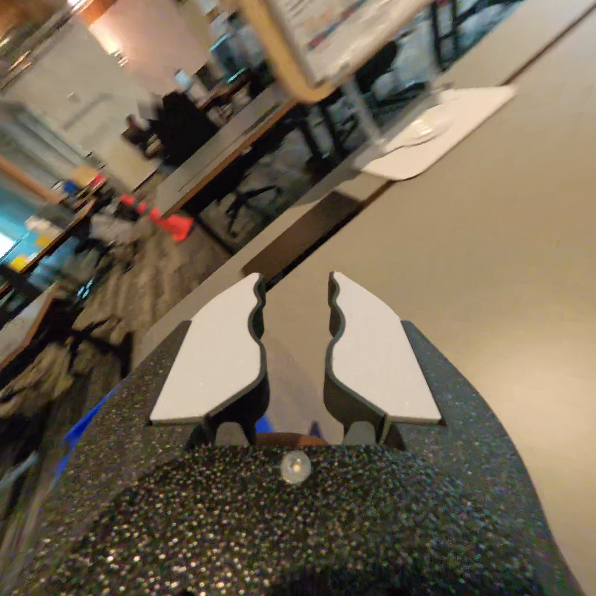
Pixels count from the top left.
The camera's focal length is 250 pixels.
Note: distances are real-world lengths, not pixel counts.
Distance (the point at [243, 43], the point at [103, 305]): 320 cm
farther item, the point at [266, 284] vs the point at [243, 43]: The point at [243, 43]
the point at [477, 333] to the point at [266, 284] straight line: 32 cm
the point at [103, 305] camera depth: 323 cm
